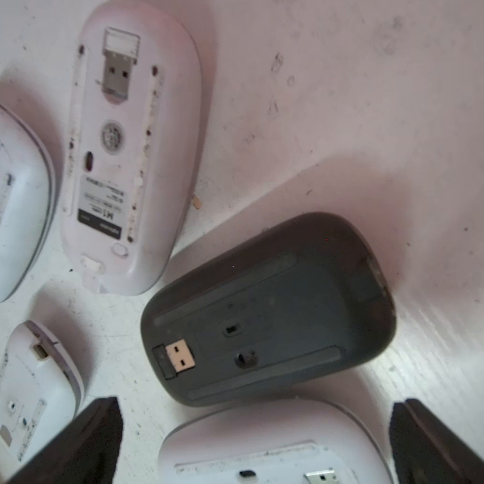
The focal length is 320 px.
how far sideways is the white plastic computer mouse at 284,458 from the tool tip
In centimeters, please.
0.9 cm right, approximately.
